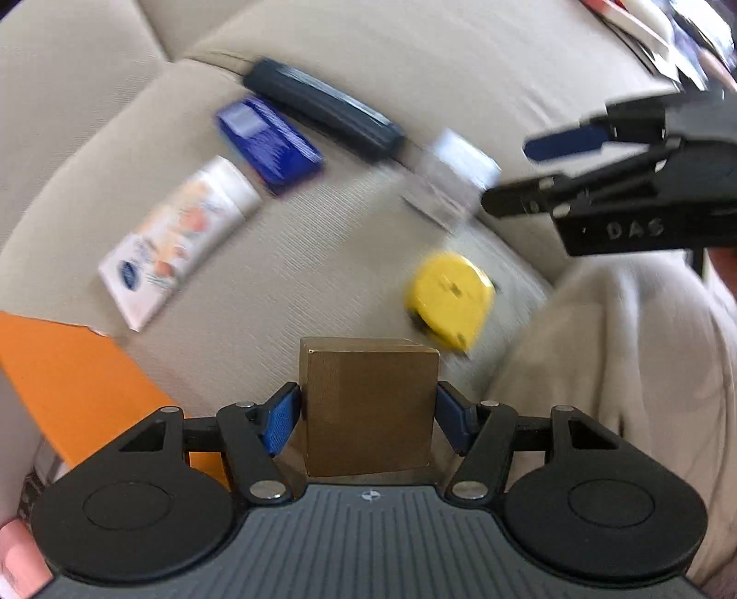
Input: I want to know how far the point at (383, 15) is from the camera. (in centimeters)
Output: Around 25.7cm
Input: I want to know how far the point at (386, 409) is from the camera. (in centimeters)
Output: Around 12.9cm
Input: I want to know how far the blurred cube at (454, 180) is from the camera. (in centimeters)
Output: Around 19.8cm
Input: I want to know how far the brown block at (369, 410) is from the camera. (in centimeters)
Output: Around 12.8cm
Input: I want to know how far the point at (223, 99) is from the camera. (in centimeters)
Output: Around 23.2cm
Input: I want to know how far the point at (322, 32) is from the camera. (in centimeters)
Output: Around 24.9cm
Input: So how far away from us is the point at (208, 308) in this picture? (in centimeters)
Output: Around 20.3cm
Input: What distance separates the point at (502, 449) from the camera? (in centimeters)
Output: Around 7.5cm
